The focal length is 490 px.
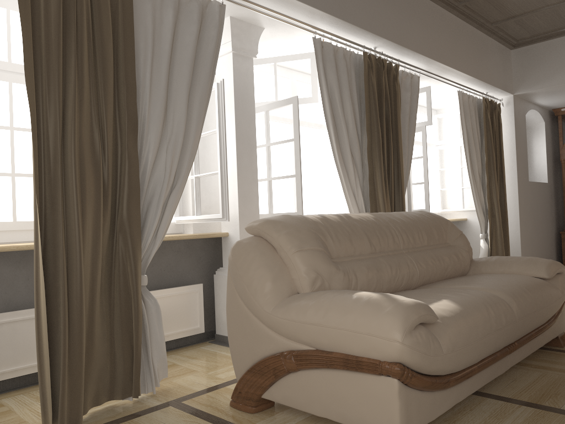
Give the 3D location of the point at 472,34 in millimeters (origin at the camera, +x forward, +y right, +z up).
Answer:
(5200, 2014, 1885)

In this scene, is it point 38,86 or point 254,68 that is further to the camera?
point 254,68

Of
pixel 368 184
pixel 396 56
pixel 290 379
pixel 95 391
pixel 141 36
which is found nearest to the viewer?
pixel 290 379

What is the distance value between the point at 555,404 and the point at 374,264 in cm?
101

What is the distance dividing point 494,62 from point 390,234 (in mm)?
3831

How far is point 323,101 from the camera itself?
3.65 metres

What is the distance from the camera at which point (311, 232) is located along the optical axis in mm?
2357

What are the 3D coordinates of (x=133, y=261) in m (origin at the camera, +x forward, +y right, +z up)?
(2.39, -0.73, -0.24)

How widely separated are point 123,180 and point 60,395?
998 millimetres

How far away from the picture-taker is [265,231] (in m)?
2.37

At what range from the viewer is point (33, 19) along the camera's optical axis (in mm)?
2150

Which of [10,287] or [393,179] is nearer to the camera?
[10,287]

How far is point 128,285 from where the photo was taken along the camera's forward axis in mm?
2405

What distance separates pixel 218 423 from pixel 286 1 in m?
2.55

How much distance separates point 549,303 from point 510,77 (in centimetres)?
404

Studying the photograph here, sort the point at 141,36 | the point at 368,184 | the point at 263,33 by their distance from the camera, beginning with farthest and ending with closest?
the point at 368,184 → the point at 263,33 → the point at 141,36

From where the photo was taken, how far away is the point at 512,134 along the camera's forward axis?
19.8 feet

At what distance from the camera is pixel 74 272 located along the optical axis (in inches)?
85.1

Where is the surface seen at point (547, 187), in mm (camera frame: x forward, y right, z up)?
(6841, 3699, 343)

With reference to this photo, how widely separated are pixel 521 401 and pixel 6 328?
2.60 m

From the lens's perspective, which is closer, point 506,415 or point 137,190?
point 506,415

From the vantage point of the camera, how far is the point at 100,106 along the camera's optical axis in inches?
91.8

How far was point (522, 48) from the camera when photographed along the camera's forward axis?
595 cm
